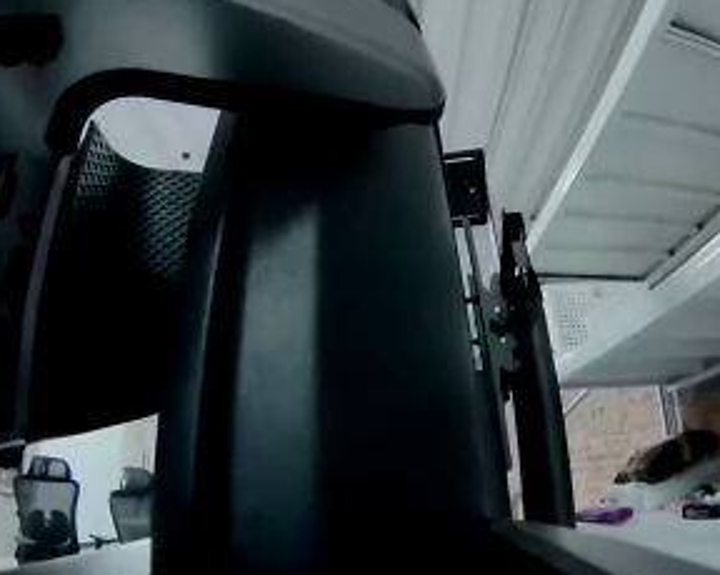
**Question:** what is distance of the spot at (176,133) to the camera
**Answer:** 200 cm

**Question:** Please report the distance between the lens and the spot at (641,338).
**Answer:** 63 cm

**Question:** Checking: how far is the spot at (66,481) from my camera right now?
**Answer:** 216 cm

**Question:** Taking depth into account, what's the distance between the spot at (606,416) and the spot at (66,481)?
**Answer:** 357 cm

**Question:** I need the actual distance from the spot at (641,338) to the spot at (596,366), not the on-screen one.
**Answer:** 22 cm

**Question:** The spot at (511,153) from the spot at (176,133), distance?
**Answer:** 196 cm

